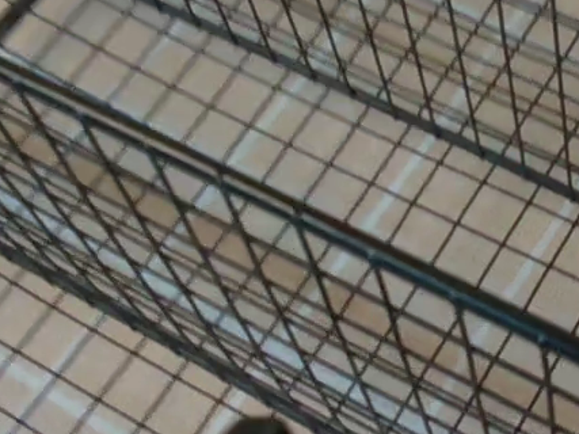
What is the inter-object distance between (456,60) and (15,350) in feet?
0.518

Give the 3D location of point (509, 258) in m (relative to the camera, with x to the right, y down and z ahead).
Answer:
(0.063, 0.012, 0.351)

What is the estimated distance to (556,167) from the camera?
0.361 metres

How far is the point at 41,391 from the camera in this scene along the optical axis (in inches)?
14.58

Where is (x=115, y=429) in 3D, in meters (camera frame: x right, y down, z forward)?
(-0.047, 0.059, 0.358)

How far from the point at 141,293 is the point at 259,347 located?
0.045 metres

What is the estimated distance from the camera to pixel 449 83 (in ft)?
1.269

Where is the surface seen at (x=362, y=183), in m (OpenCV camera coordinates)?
(0.022, -0.010, 0.377)

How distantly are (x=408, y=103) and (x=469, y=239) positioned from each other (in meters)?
0.054

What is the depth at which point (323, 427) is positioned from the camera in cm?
33.7

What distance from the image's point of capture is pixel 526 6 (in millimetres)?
392

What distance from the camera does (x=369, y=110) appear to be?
0.390 meters

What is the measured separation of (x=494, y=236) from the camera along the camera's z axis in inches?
13.99

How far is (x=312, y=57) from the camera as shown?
0.408 m

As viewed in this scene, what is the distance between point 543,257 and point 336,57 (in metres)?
0.096

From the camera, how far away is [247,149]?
1.304 ft

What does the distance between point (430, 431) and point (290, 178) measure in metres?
0.108
